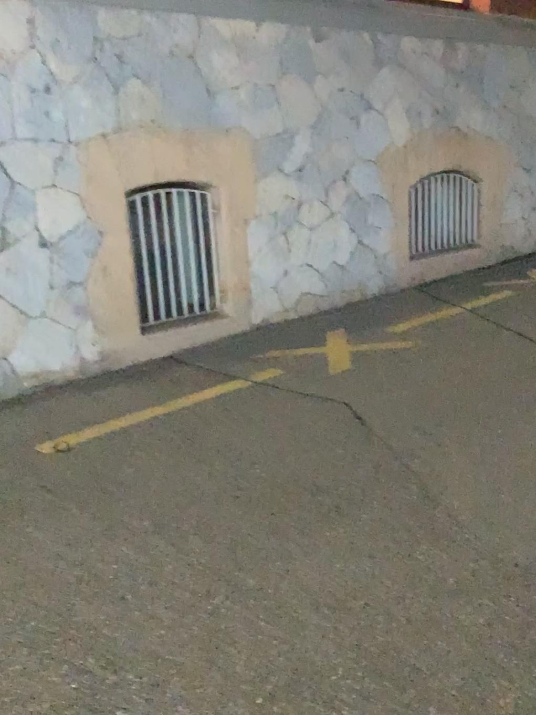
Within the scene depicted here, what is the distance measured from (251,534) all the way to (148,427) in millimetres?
1543

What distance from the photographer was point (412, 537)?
3246mm

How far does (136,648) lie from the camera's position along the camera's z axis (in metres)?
2.66

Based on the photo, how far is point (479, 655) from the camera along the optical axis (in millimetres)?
2478

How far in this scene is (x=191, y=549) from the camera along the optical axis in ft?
10.7

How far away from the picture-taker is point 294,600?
286 cm

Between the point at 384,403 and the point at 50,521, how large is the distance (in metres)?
2.03

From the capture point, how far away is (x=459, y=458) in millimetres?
3960

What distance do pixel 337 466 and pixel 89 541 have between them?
1220 millimetres

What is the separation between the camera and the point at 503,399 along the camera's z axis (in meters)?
4.65

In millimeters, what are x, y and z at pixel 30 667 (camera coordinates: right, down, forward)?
(-739, 965, 2601)

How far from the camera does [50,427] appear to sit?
4985mm

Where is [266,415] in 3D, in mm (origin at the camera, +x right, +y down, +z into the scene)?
(-7, 331, 4758)

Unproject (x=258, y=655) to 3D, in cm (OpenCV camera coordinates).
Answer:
(-3, 92, 257)

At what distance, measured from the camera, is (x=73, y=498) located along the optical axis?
3.86 meters
